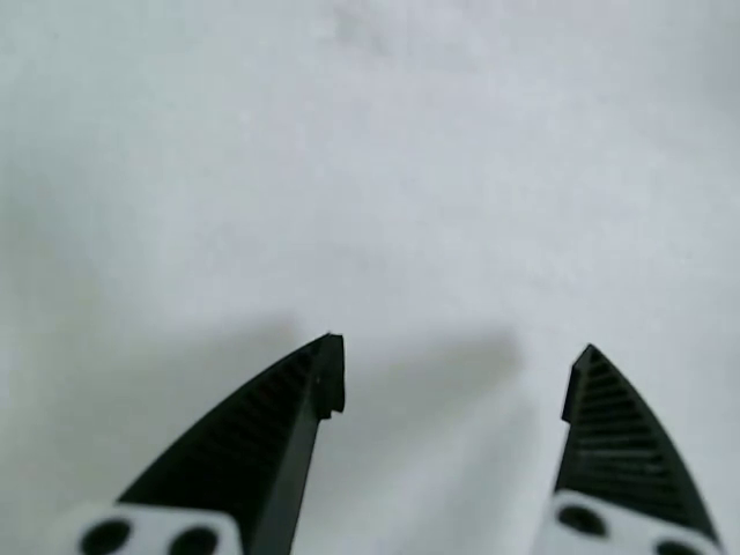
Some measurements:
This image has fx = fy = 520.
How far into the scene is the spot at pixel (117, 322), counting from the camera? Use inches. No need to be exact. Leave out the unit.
6

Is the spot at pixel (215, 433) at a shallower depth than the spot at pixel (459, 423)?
yes

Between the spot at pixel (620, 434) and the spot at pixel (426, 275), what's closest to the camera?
spot at pixel (620, 434)

